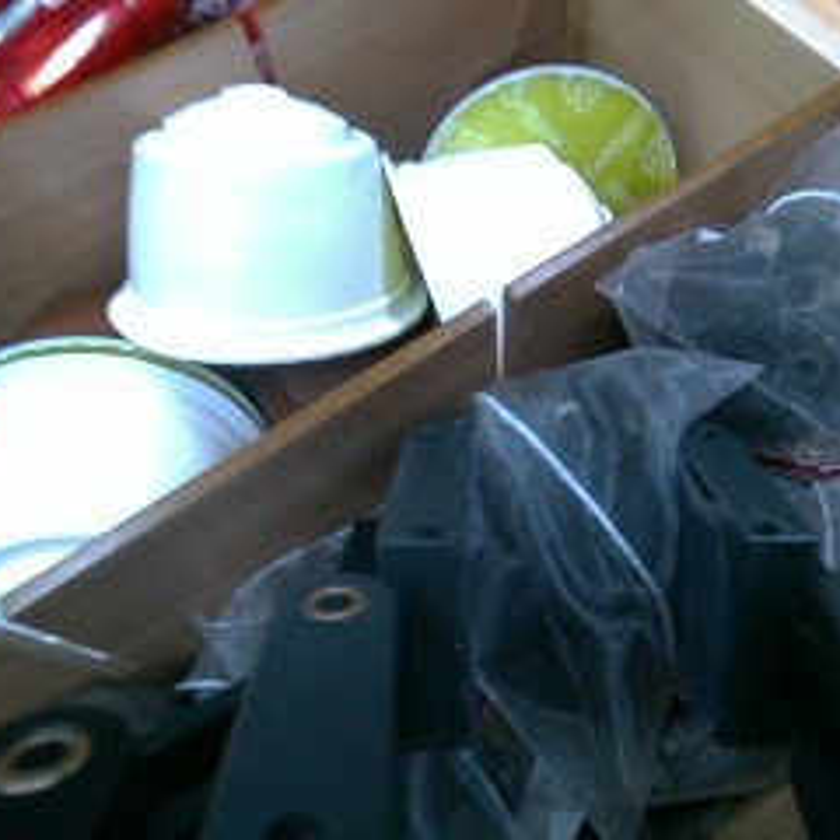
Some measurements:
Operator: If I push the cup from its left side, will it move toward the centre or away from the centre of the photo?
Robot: toward the centre
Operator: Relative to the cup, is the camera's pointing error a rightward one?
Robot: yes
